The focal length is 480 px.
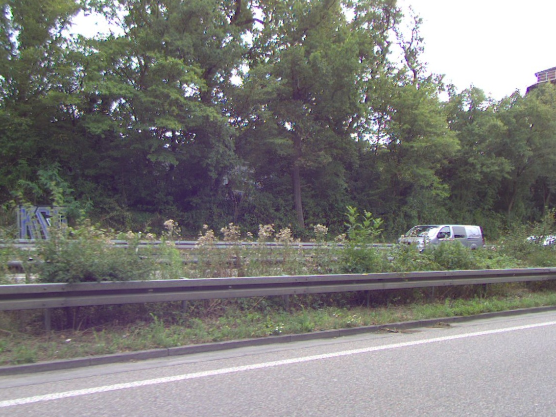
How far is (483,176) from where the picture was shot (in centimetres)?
4595

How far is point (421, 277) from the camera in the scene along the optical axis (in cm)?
1013

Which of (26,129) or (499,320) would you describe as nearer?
(499,320)

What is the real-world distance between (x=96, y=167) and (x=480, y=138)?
33627 mm

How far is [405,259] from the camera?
9.71 meters

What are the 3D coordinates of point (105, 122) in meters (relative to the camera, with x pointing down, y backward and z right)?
(-3.73, -21.13, -7.78)

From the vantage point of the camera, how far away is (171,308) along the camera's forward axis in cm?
708

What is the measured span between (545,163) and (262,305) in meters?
43.1

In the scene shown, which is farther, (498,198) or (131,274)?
(498,198)

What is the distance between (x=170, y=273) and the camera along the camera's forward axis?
21.7 feet

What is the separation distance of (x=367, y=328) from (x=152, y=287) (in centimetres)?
340

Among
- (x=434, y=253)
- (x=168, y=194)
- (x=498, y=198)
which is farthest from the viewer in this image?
(x=498, y=198)

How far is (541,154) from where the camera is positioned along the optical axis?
146ft

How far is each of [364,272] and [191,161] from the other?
2062cm

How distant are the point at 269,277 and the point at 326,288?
5.95 ft

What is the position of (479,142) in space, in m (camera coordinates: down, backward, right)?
(-4.98, -41.22, 15.79)

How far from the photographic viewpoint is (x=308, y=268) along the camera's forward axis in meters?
8.64

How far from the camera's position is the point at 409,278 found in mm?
9930

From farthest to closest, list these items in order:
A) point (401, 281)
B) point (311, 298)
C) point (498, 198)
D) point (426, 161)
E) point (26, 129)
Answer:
point (498, 198), point (426, 161), point (26, 129), point (401, 281), point (311, 298)

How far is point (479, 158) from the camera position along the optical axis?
41.8 m

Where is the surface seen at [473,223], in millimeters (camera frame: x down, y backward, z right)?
(1352, -44366, 16682)

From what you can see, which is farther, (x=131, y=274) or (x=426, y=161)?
(x=426, y=161)

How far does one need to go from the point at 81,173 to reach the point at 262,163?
1234 centimetres
